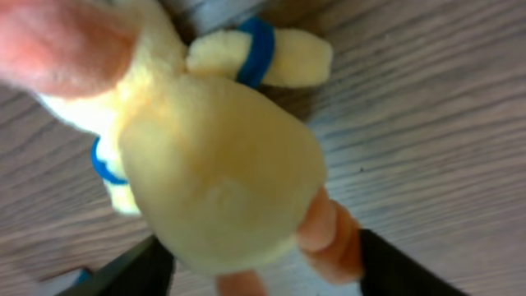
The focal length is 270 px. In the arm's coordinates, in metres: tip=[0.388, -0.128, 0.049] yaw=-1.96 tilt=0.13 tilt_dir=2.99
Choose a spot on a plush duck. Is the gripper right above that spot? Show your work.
Plush duck: at (209, 164)
Spot straight below the gripper: (257, 158)
Offset right in the image ~ -0.014 m
Offset up in the image ~ 0.036 m (measured in the arm's xy plane; from this camera angle, the point appears below the landing spot)
Image right, in the arm's axes = (cos(yaw), sin(yaw)) = (cos(-1.96), sin(-1.96)) = (-0.379, -0.925)
Image up, in the arm's axes = (-sin(yaw), cos(yaw)) = (0.925, -0.379)
Move = offset right * image right + offset up * image up = -0.014 * (-0.379, -0.925) + 0.036 * (0.925, -0.379) = (0.039, -0.001) m
New position = tip + move = (0.388, -0.128) + (0.039, -0.001) = (0.427, -0.129) m
Distance to move = sqrt(0.039**2 + (-0.001)**2) = 0.039 m
Lined up (within 0.02 m)? 0.039 >= 0.02, so no
